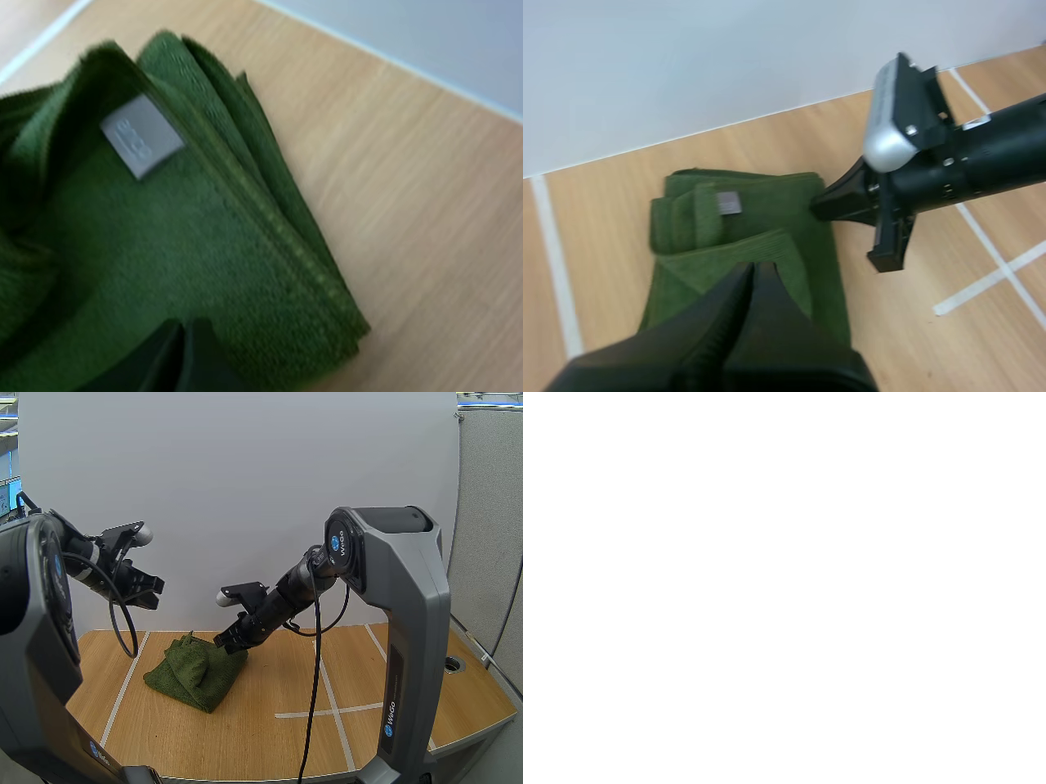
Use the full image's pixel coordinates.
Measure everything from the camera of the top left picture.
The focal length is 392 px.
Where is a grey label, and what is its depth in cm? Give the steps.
Pixel: (142, 135)
Opposite edges: (117, 152), (164, 117)
Size in the image = sqrt((164 - 117)^2 + (152 - 117)^2) = 59 px
Real size: about 2.5 cm
Depth = focal length * real size / size in the image = 392 * 2.5 / 59 = 16.6 cm
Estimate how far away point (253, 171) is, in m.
0.16
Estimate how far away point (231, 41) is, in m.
0.22
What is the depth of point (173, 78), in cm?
17.5
